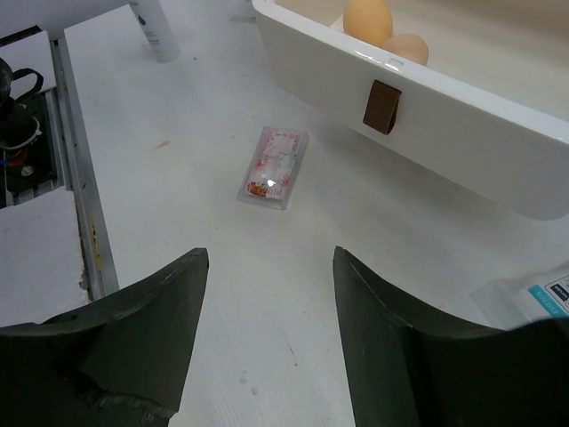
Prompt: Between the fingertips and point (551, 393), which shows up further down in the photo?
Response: point (551, 393)

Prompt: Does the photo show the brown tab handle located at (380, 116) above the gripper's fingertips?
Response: yes

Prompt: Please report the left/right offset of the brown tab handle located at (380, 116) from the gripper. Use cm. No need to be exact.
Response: right 7 centimetres

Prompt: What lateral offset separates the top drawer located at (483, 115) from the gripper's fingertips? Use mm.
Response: right 118 millimetres

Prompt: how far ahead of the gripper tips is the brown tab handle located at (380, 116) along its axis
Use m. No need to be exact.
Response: roughly 0.13 metres

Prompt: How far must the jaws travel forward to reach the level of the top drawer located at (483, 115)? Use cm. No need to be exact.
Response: roughly 9 centimetres

